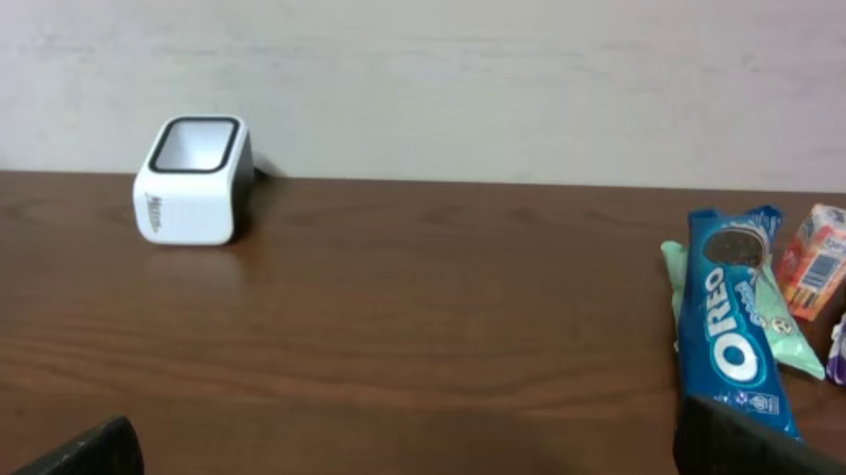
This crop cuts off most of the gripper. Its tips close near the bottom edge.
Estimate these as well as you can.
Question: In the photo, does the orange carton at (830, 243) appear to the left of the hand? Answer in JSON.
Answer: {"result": false}

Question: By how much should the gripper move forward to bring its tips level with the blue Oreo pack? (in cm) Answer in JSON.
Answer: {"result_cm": 17.8}

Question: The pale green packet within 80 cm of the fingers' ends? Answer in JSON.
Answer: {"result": true}

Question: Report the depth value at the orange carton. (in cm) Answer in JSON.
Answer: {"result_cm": 37.2}

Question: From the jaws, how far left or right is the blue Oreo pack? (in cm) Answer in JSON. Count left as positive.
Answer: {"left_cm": -19.0}

